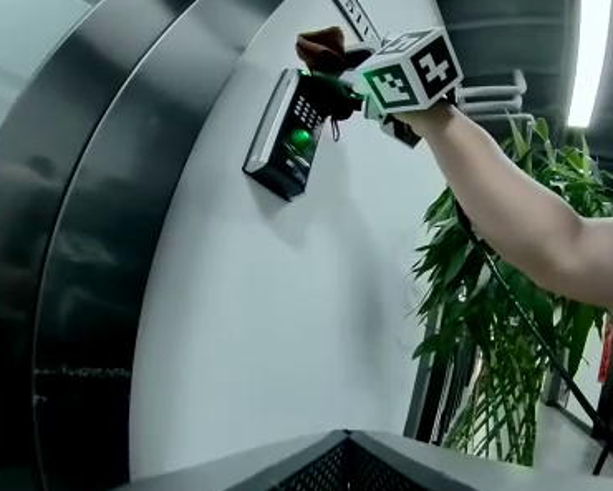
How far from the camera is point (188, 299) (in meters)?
0.256

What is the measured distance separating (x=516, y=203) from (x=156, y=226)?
14.70 inches

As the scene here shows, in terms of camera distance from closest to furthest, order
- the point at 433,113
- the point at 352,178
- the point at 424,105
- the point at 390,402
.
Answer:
the point at 424,105 < the point at 433,113 < the point at 352,178 < the point at 390,402

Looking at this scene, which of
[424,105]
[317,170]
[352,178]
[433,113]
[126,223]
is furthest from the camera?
[352,178]

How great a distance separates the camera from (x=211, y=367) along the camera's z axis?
264 millimetres

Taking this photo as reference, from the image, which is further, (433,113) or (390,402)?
(390,402)

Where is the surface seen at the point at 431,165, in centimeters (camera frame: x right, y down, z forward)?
(46.9, -33.2, 91.4)

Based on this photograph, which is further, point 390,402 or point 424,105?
point 390,402

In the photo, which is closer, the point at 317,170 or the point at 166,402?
the point at 166,402

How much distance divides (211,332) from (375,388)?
1.675 feet

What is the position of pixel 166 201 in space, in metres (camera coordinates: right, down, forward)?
(-0.125, -0.043, 0.222)

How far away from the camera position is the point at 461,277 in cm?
52.7

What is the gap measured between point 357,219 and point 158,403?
45.1 centimetres

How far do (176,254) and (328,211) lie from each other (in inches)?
10.47

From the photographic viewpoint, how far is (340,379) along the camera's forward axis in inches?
18.00

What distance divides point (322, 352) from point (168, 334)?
271mm

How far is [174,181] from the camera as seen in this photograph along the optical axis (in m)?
0.229

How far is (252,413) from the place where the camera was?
29.5cm

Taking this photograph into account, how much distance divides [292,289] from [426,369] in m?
1.059

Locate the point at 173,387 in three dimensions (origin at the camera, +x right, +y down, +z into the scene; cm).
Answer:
(-14.8, 14.1, 22.7)

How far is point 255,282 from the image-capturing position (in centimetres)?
32.5

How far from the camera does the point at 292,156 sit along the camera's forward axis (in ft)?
1.097

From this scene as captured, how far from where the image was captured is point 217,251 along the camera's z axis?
0.949 ft
